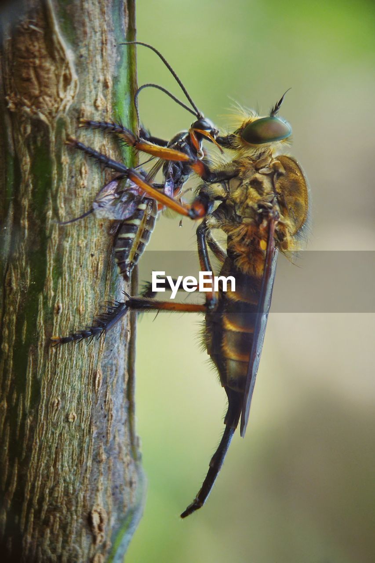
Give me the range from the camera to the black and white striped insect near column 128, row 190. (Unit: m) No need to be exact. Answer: Depth: 0.03 meters.
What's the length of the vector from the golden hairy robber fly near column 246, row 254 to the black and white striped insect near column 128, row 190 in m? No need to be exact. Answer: approx 0.01 meters
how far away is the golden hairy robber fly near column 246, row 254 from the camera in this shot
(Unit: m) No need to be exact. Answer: The depth is 0.04 meters.
